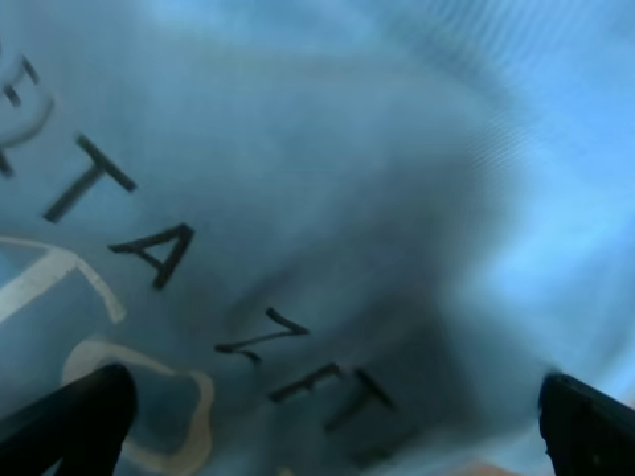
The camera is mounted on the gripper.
Is the gap between the camera and the spot at 7,202 smaller than 0.17 m? (yes/no)
Yes.
How much is the distance from the spot at 0,352 to the spot at 455,195? Give it in metres. Round it. Number only.
0.11
What's the range from the camera to the spot at 455,195? Give it in metres. Round it. Number only.
0.11
Estimate the distance from the camera to the spot at 0,352. Give it in metres. Round it. Number only.
0.09
